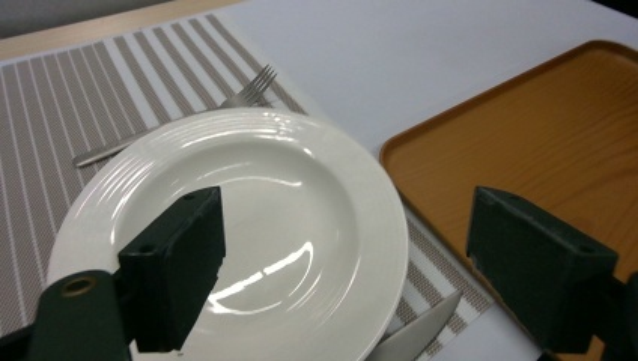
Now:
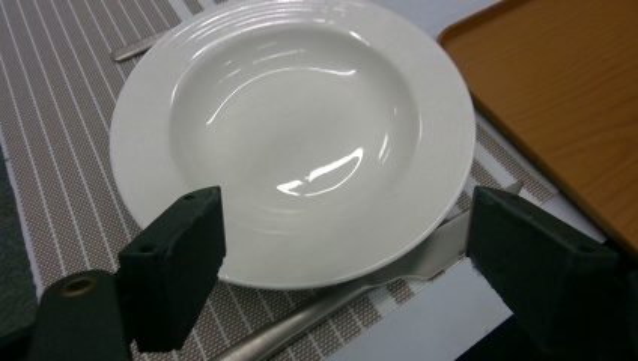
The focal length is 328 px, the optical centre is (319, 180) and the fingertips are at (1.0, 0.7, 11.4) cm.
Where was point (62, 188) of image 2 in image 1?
out of view
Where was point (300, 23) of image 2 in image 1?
[254, 137]
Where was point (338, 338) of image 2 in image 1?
out of view
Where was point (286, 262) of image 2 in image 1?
out of view
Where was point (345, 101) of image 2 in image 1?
[293, 211]
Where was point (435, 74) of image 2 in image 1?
[372, 188]
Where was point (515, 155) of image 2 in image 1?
[453, 263]
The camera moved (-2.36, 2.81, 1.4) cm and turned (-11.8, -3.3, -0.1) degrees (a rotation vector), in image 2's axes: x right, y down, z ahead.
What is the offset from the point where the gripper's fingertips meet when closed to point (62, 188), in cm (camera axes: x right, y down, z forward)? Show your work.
Match in image 1: out of view, so can't triangulate
Depth by eye ≈ 21.3 cm
Right of the camera ≈ -16.9 cm
Down from the camera ≈ 0.5 cm
Offset = (right, down, depth) - fingertips = (-16.9, 0.5, 21.3) - (1.0, 0.7, 11.4) = (-17.9, -0.2, 9.9) cm
Is that point where the fingertips would close? no
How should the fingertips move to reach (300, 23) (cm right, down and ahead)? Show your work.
Match in image 1: (254, 137)
Lens distortion: small
Corrected for the turn = (254, 137) rotated by (11.8, 3.3, 0.1) degrees = (271, 66)
Disparity in y = 66 - 23 = 43 px
Pixels from centre = 66 - 180 = -114 px
Depth = (focal length × move down - pixels from centre × move ahead) / disparity = (328 × 2.81 - (-114) × 1.4) / 43 = (921.68 - (-159.6)) / 43 = 1081.28 / 43 = 25.1 cm
Right of the camera ≈ -1.5 cm
Down from the camera ≈ -12.2 cm
Offset = (right, down, depth) - fingertips = (-1.5, -12.2, 25.1) - (1.0, 0.7, 11.4) = (-2.5, -12.9, 13.7) cm
Is that point where the fingertips would close? no
